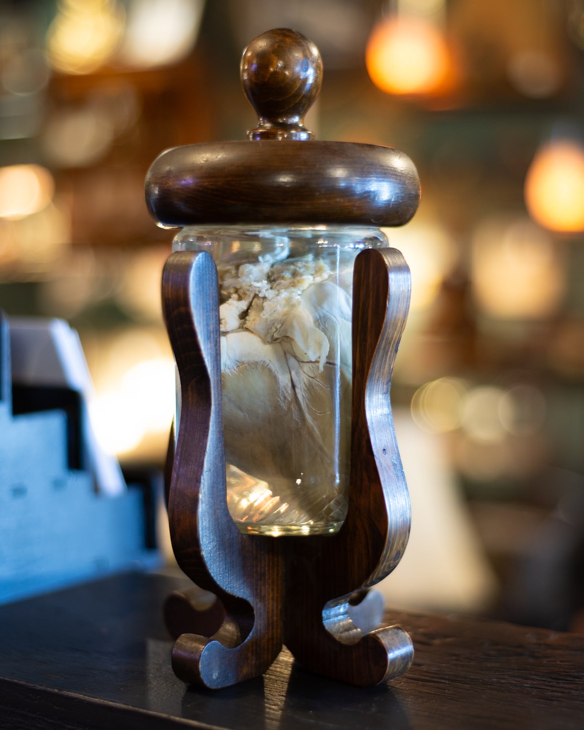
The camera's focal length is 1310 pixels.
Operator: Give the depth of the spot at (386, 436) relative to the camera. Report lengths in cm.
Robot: about 62.3cm
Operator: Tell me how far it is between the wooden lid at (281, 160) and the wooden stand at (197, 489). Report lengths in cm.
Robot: about 15.5cm
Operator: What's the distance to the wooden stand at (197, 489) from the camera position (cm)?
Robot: about 60.5cm
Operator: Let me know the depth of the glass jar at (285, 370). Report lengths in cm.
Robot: about 62.0cm
